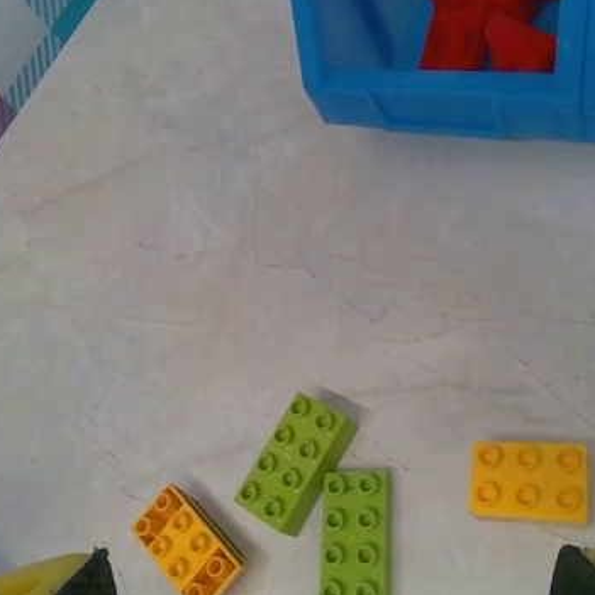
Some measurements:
Q: When the orange-yellow brick @ (529, 480) is dragged toward the photo's centre, which side of it trails, left or right? Return JSON.
A: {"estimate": "right"}
Q: To wedge a folded napkin into the gap between the orange brick @ (189, 550) and the orange-yellow brick @ (529, 480), which side of the orange brick @ (189, 550) should it go against, from the camera's view: left or right? Return JSON.
A: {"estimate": "right"}
